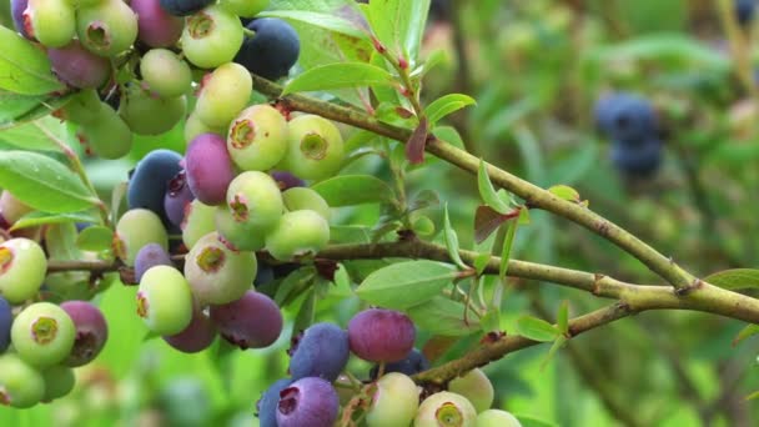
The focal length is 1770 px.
> To grasp the unripe green blueberry at (219, 271), what opening width is needed in cm?
1.3
